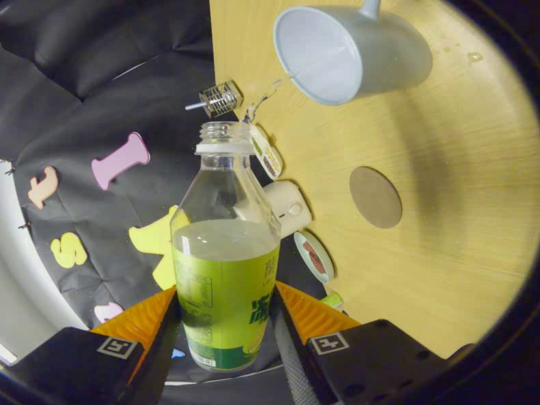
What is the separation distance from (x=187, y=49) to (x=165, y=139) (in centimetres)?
52.2

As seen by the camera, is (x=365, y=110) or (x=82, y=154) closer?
(x=365, y=110)

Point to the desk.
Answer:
(458, 216)

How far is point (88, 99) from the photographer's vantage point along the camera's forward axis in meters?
0.63

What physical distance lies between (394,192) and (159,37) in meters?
1.05

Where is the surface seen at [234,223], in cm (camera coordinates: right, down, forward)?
(-1.6, 1.1, 10.1)

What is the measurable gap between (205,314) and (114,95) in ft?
3.40

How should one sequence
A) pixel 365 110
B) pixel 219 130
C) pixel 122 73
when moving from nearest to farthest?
pixel 219 130 → pixel 365 110 → pixel 122 73

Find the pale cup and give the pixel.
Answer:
(356, 52)

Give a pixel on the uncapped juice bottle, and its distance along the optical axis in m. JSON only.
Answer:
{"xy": [225, 263], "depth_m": 0.096}

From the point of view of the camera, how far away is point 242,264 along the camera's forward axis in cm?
9.8

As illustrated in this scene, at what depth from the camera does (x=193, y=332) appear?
0.356 feet

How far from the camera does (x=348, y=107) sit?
0.768 feet

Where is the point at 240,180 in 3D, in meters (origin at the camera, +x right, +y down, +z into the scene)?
(-0.014, -0.012, 0.109)

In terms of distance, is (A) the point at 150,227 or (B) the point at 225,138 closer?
(B) the point at 225,138

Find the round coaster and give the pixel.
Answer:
[375, 197]

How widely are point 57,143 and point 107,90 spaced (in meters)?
0.39

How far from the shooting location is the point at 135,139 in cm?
71.1

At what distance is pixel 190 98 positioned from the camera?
72.8cm

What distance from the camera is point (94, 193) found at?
0.69m

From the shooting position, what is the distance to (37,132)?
56.3cm
